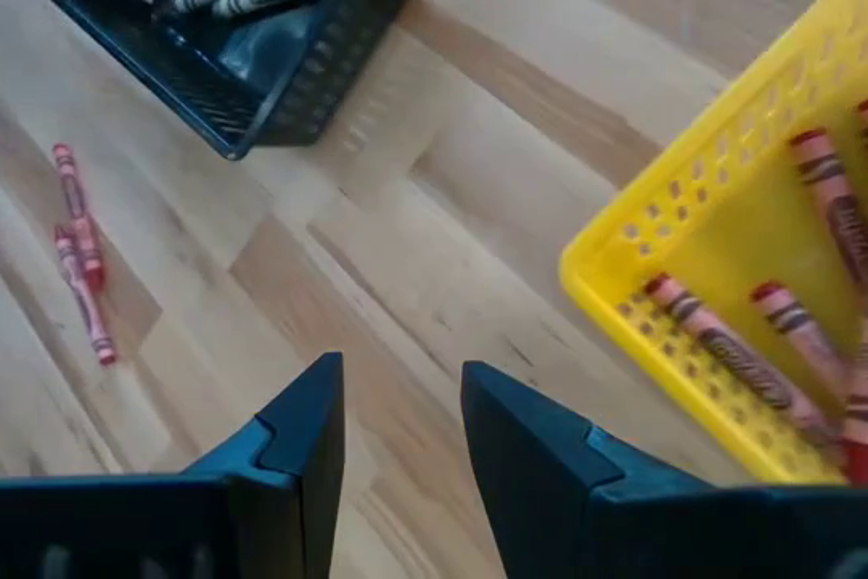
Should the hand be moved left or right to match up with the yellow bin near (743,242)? The yellow bin near (743,242)? right.
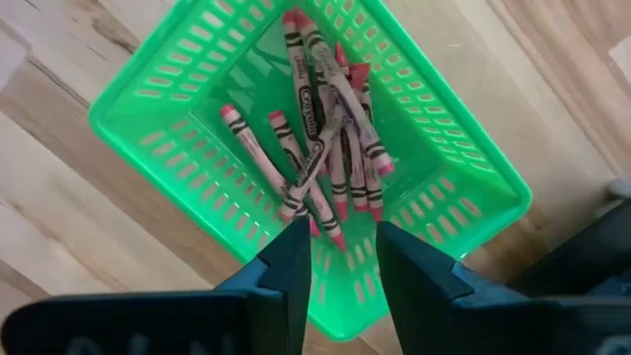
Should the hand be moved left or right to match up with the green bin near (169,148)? The green bin near (169,148)? left.
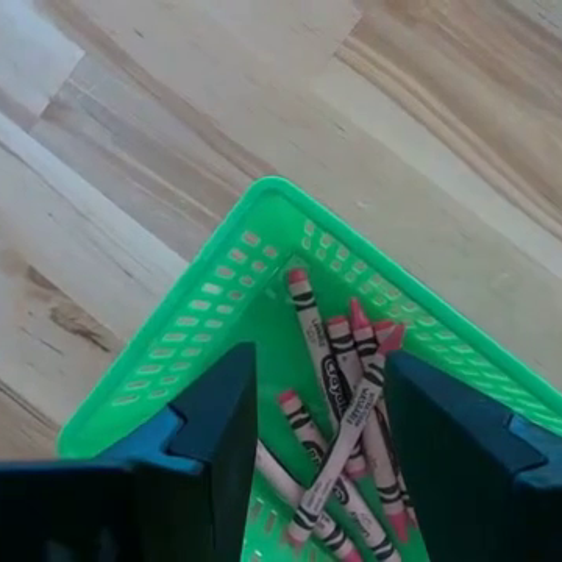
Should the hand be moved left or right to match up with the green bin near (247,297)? The green bin near (247,297)? left.
